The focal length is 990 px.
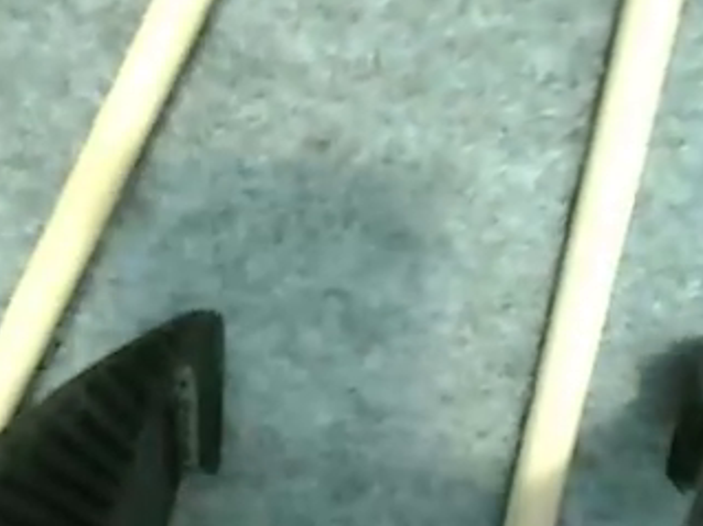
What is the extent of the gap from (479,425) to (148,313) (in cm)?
4.5

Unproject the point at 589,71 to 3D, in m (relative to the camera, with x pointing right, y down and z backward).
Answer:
(0.028, -0.023, -0.118)

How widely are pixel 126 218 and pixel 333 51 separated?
3.3cm

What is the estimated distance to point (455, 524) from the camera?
0.14 metres

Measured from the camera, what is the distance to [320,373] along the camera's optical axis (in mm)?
130

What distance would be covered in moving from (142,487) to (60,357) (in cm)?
3.0

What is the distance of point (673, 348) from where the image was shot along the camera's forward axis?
13.2 cm

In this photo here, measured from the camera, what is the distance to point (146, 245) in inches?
4.81

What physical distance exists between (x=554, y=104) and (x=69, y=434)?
0.219 feet

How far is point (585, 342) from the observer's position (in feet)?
0.42

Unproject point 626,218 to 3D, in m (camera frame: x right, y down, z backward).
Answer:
(0.033, -0.005, -0.123)

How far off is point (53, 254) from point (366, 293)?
0.04 metres

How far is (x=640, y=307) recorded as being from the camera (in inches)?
5.09

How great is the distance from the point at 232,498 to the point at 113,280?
0.03 meters

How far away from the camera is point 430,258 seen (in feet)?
0.41

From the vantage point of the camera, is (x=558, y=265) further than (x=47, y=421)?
Yes

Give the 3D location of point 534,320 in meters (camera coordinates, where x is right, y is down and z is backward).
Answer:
(0.023, 0.007, -0.129)

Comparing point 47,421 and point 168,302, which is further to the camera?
point 168,302

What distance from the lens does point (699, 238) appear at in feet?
0.41

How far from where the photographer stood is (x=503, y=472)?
0.447 ft
